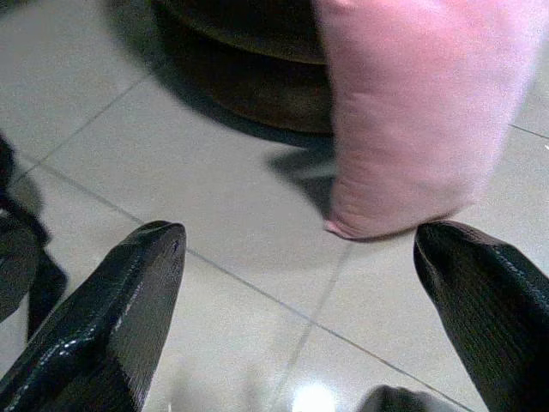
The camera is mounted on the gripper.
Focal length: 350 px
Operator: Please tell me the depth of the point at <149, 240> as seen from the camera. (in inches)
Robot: Looks like 3.1 in.
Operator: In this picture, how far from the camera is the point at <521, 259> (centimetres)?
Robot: The point at <521, 259> sits about 6.9 cm away.
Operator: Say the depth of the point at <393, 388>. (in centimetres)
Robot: The point at <393, 388> sits about 46.3 cm away.
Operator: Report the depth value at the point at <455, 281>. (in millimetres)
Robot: Around 82 mm.
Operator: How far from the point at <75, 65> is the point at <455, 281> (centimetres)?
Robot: About 93.3 cm.
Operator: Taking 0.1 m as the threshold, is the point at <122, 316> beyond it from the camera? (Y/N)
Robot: N.
